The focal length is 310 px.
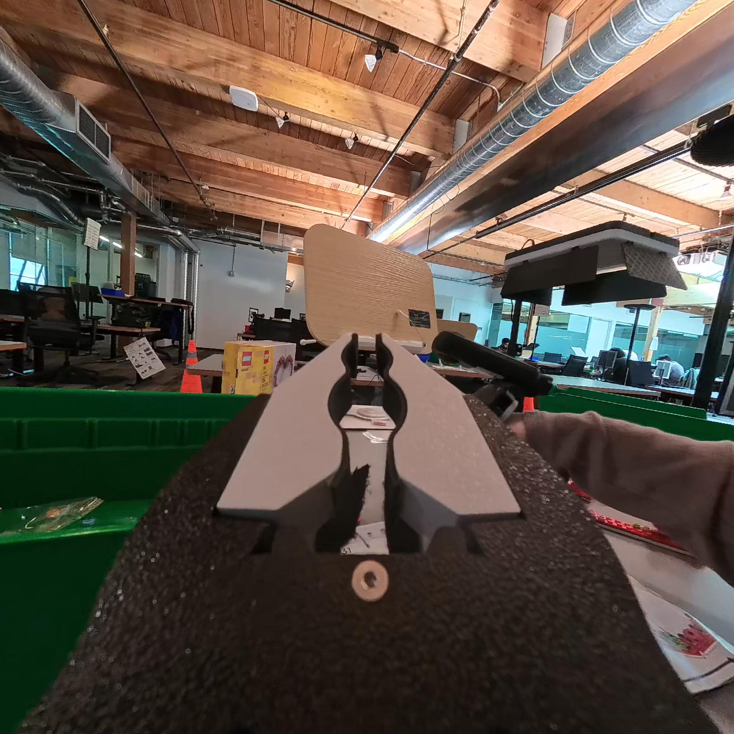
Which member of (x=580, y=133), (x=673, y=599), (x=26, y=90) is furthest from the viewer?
(x=26, y=90)

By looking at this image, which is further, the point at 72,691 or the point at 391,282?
the point at 391,282

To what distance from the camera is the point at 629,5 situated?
4.982 ft

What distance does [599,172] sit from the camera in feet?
13.19

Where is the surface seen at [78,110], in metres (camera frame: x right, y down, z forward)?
(-2.825, -2.514, 3.016)

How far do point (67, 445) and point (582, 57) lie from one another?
2.82m

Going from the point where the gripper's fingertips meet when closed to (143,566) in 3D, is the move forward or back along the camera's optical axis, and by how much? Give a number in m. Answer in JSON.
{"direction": "back", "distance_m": 0.098}

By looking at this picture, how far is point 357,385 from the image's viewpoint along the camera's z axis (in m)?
1.92

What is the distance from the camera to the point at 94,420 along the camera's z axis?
270 millimetres

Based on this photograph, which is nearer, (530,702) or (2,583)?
(530,702)

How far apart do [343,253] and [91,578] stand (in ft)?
1.88

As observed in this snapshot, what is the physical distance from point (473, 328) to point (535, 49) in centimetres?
215.2

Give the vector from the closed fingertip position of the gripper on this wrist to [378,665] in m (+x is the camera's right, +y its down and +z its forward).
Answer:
(0.001, 0.055, -0.111)

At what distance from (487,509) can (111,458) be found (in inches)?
13.16

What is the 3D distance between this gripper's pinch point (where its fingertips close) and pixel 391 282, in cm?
54.4

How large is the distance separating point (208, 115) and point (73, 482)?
16.954 feet

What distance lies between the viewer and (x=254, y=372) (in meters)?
0.45

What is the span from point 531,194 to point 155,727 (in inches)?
141.03

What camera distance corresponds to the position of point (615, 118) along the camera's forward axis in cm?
213.5

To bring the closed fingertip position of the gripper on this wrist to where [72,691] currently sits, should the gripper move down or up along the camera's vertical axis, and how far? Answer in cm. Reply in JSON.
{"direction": "down", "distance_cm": 5.9}

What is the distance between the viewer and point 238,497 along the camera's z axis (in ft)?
0.22

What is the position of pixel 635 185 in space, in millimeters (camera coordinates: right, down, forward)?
(3764, -2537, 4316)

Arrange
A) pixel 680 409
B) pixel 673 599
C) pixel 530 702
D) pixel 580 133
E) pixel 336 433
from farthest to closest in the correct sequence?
pixel 580 133 → pixel 680 409 → pixel 673 599 → pixel 336 433 → pixel 530 702

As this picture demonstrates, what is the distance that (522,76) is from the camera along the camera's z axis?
2381mm

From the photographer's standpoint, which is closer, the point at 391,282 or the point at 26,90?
the point at 391,282

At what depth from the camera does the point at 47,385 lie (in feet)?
10.84

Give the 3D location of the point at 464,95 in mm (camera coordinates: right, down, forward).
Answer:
(989, -2758, 3132)
